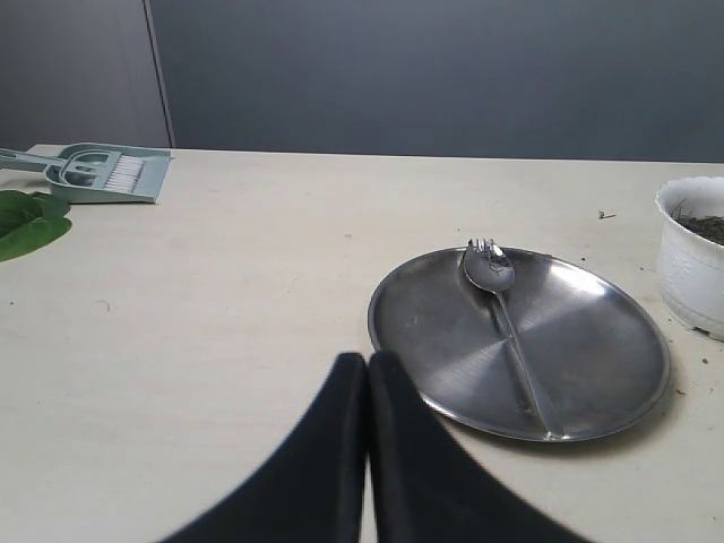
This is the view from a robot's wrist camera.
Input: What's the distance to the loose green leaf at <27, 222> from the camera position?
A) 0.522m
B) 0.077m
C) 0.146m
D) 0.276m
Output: A)
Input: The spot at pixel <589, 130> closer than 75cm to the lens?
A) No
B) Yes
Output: A)
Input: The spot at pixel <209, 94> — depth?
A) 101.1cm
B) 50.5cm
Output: A)
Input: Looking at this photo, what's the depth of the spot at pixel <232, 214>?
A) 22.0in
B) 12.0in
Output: A)
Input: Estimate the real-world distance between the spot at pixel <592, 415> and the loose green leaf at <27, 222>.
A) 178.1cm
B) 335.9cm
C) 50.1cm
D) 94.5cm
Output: C)
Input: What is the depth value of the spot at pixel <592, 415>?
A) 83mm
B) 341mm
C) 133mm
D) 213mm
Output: B)
